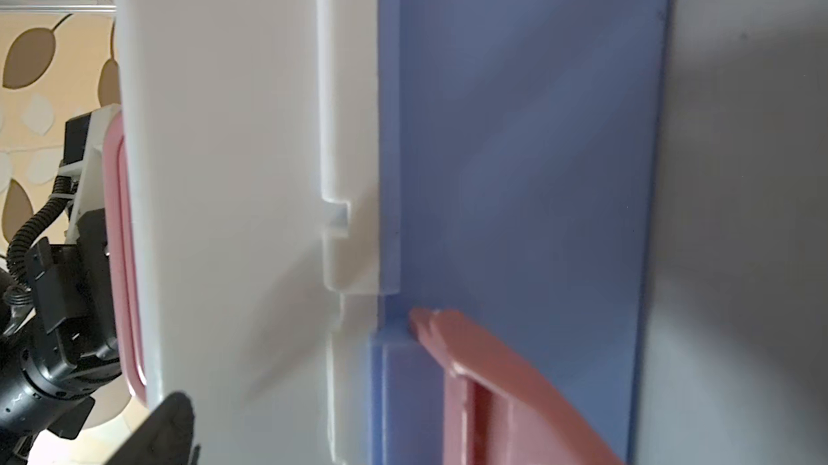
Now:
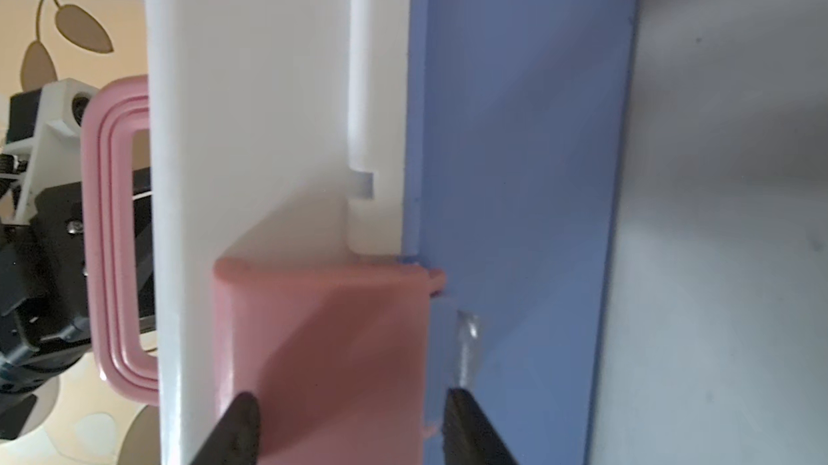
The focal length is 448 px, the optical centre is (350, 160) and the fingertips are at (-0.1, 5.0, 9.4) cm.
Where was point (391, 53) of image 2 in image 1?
[359, 72]
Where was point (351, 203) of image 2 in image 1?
[325, 238]
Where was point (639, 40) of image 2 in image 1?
[672, 38]
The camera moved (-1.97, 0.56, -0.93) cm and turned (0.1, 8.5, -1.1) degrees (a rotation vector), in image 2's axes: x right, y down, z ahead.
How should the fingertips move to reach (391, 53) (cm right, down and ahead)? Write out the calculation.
In image 1: (359, 72)
Lens distortion: small
With the camera's turn undone = (359, 72) rotated by (-0.1, -8.5, 1.1) degrees = (294, 72)
Parallax in x = 294 - 391 = -97 px
Pixels from centre = 294 - 350 = -56 px
Depth = (focal length * move right - pixels from centre * move ahead) / parallax = (448 * (-1.97) - (-56) * (-0.93)) / (-97) = (-882.56 - 52.08) / (-97) = -934.64 / (-97) = 9.6 cm
Right of the camera = (x - centre x) * depth / focal length = (391 - 350) * 9.6 / 448 = 0.9 cm
Down from the camera = (y - centre y) * depth / focal length = (53 - 160) * 9.6 / 448 = -2.3 cm
From the fingertips = (right, down, depth) - fingertips = (0.9, -2.3, 9.6) - (-0.1, 5.0, 9.4) = (1.0, -7.3, 0.2) cm
Would closing now pinch that exact spot? no
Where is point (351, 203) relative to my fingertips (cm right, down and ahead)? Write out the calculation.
In image 1: (325, 238)
Lens distortion: small
With the camera's turn undone = (325, 238) rotated by (-0.1, -8.5, 1.1) degrees = (256, 239)
Parallax in x = 256 - 351 = -95 px
Pixels from centre = 256 - 350 = -94 px
Depth = (focal length * move right - pixels from centre * move ahead) / parallax = (448 * (-1.97) - (-94) * (-0.93)) / (-95) = (-882.56 - 87.42) / (-95) = -969.98 / (-95) = 10.2 cm
Right of the camera = (x - centre x) * depth / focal length = (351 - 350) * 10.2 / 448 = 0.0 cm
Down from the camera = (y - centre y) * depth / focal length = (203 - 160) * 10.2 / 448 = 1.0 cm
From the fingertips = (right, down, depth) - fingertips = (0.0, 1.0, 10.2) - (-0.1, 5.0, 9.4) = (0.1, -4.0, 0.8) cm
Would closing now pinch that exact spot? no
